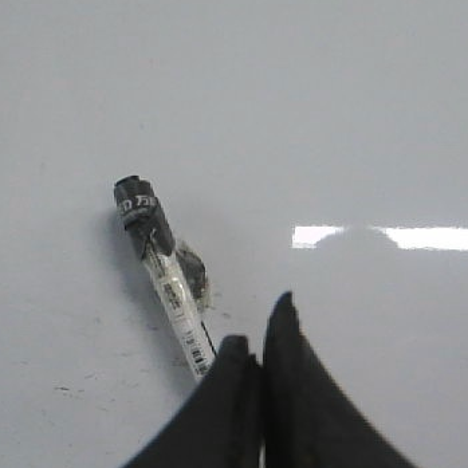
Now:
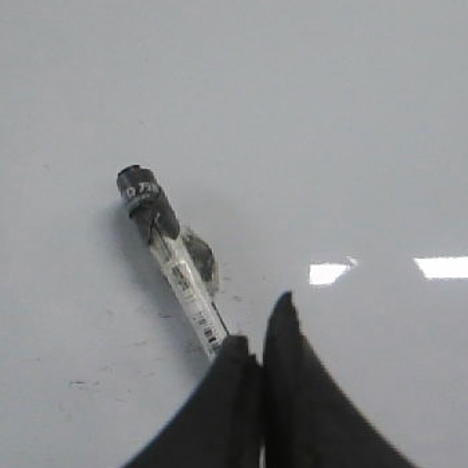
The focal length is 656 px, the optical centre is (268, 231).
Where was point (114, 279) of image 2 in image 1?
[104, 287]
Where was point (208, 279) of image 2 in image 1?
[199, 296]
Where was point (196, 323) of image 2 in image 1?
[184, 343]
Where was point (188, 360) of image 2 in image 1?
[174, 374]
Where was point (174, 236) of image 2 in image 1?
[169, 253]
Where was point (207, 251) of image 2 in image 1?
[199, 266]
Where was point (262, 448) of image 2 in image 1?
on the gripper
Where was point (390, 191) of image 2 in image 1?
[389, 217]
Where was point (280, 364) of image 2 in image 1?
on the gripper
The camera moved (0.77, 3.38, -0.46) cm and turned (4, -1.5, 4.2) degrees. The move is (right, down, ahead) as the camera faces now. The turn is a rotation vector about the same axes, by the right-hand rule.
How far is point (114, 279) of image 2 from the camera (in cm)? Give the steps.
Match in image 1: (104, 287)
Lens distortion: small
Without the rotation = (104, 287) rotated by (-4, 1.5, -4.2) degrees = (127, 344)
Shift in y = 344 − 279 = 65 px
Pixels from centre = 344 − 231 = 113 px
Depth = (focal length × move down − pixels from centre × move ahead) / shift = (656 × 3.38 − 113 × (-0.46)) / 65 = (2217.28 − (-51.98)) / 65 = 2269.26 / 65 = 34.9 cm
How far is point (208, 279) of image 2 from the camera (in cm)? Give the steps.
Match in image 1: (199, 296)
Lens distortion: small
Without the rotation = (199, 296) rotated by (-4, 1.5, -4.2) degrees = (222, 347)
Shift in y = 347 − 279 = 68 px
Pixels from centre = 347 − 231 = 116 px
Depth = (focal length × move down − pixels from centre × move ahead) / shift = (656 × 3.38 − 116 × (-0.46)) / 68 = (2217.28 − (-53.36)) / 68 = 2270.64 / 68 = 33.4 cm
